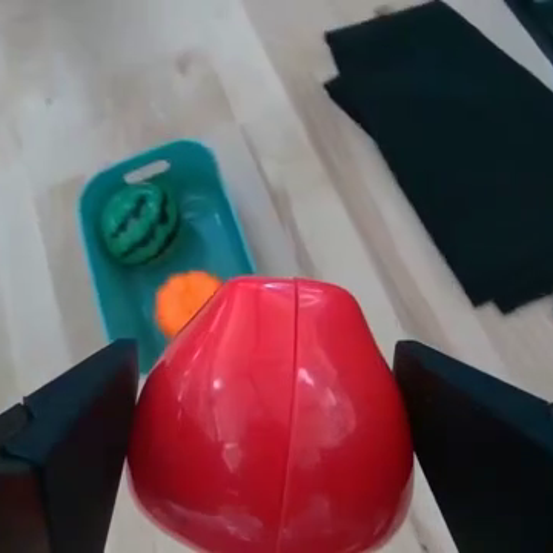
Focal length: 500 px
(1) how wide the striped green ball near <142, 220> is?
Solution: about 5.2cm
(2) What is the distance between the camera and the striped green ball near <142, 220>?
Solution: about 32.6cm
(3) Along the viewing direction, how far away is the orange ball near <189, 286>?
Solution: about 32.6cm
